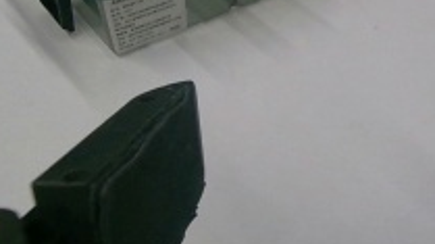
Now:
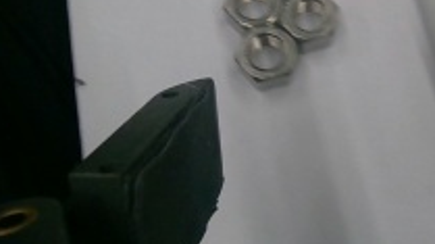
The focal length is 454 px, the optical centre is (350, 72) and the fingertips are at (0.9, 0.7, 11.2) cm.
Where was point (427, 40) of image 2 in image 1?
[18, 13]
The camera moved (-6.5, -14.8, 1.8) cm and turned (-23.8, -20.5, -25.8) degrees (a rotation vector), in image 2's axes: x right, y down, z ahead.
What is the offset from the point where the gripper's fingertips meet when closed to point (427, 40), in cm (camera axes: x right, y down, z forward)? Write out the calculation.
In image 1: (18, 13)
Lens distortion: small
Corrected for the turn = (18, 13) rotated by (23.8, 20.5, 25.8) degrees = (279, -286)
Parallax in y = -286 - 40 = -326 px
Pixels from centre = -286 - 72 = -358 px
Depth = (focal length × move down - pixels from centre × move ahead) / parallax = (454 × (-14.8) - (-358) × 1.8) / (-326) = (-6719.2 - (-644.4)) / (-326) = -6074.8 / (-326) = 18.6 cm
Right of the camera = (x - centre x) × depth / focal length = (427 - 350) × 18.6 / 454 = 3.2 cm
Down from the camera = (y - centre y) × depth / focal length = (40 - 72) × 18.6 / 454 = -1.3 cm
Offset = (right, down, depth) - fingertips = (3.2, -1.3, 18.6) - (0.9, 0.7, 11.2) = (2.3, -2.0, 7.4) cm
Would closing now pinch that exact spot? no
